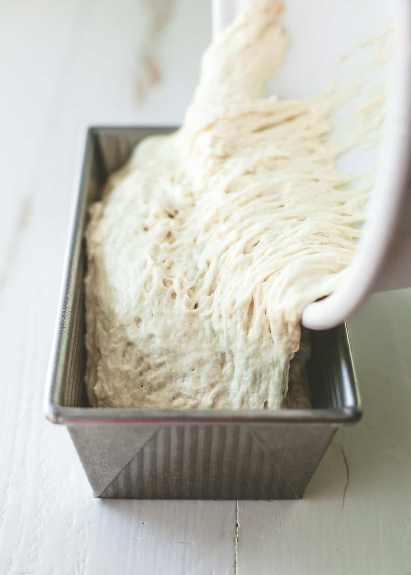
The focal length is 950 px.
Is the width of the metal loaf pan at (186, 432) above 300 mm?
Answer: no
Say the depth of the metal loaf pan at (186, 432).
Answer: 394 mm
